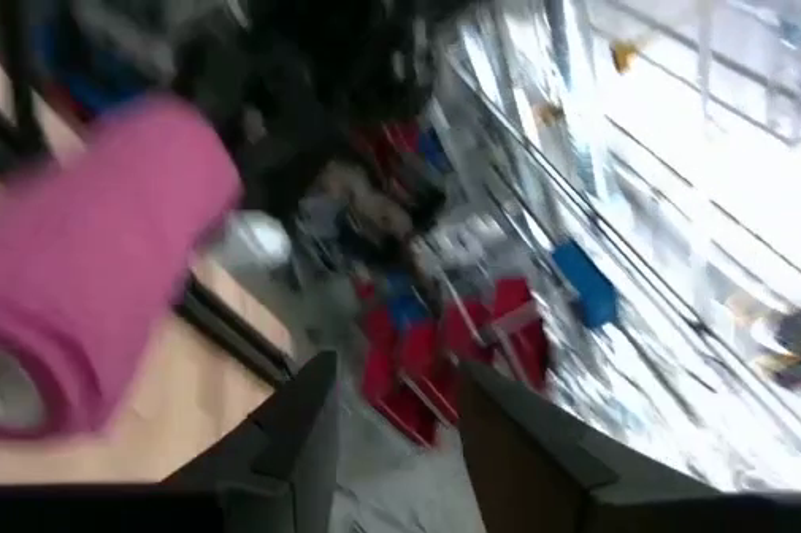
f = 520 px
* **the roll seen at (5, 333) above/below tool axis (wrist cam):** 2.0 cm up
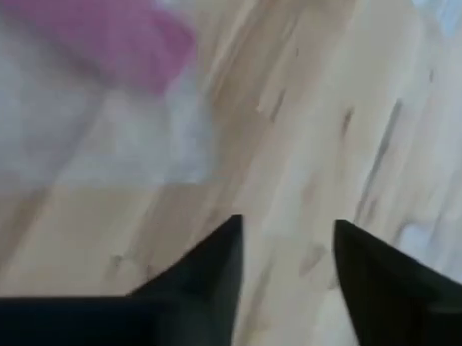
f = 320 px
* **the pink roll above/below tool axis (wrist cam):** 7.0 cm up
